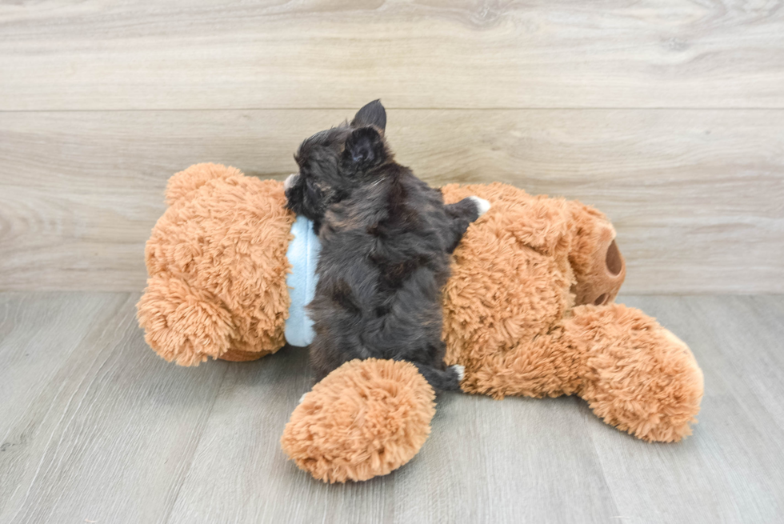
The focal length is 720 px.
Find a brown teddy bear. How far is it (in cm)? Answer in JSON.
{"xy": [486, 304], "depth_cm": 59.9}
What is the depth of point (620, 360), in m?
0.59
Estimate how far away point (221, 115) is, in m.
0.70
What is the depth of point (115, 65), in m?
0.69
